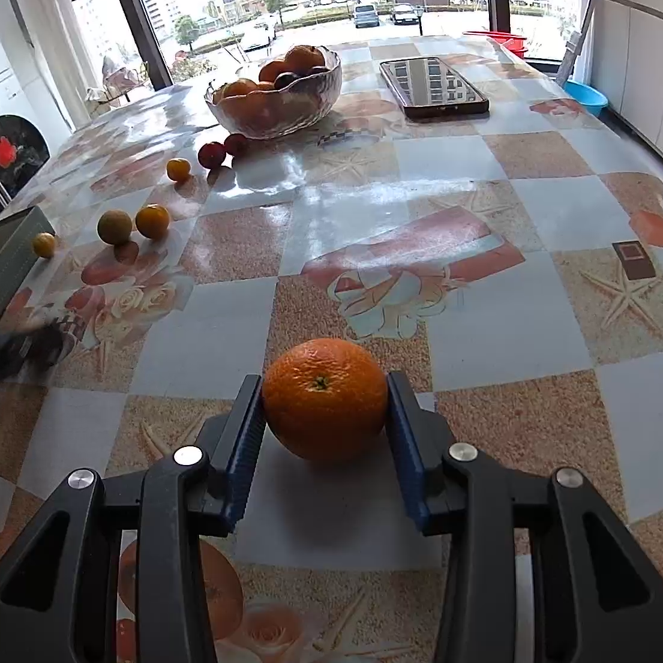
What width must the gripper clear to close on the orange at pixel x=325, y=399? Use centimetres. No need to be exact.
About 4 centimetres.

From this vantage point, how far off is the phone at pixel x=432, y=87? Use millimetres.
286 millimetres, roughly.

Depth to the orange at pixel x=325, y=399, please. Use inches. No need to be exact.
Maybe 4 inches.

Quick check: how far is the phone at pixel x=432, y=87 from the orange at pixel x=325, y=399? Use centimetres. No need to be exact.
~30 centimetres

